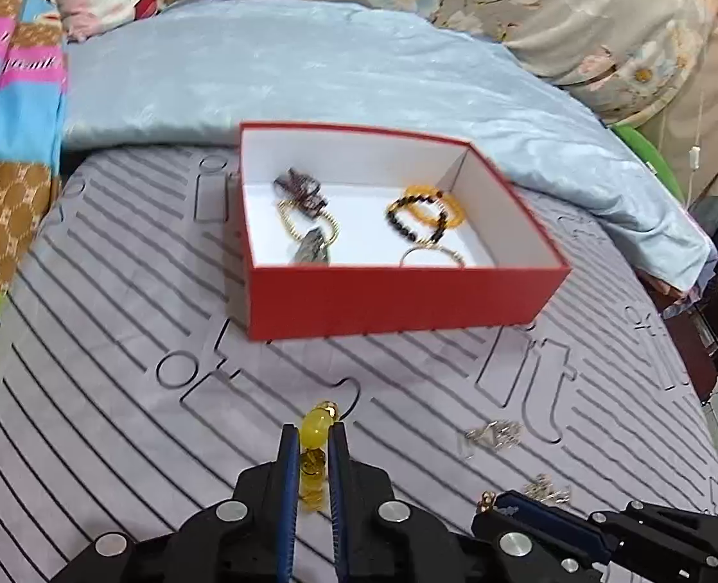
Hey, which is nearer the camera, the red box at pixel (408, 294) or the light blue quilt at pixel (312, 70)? That would be the red box.
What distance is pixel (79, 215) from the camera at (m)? Depth: 0.280 m.
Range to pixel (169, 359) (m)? Depth: 0.217 m.
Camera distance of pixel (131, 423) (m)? I'd say 0.184 m.
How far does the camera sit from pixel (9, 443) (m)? 0.147 m.
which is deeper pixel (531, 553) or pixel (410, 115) Pixel (410, 115) is farther.
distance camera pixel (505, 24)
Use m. It's roughly 0.969 m from the lens.
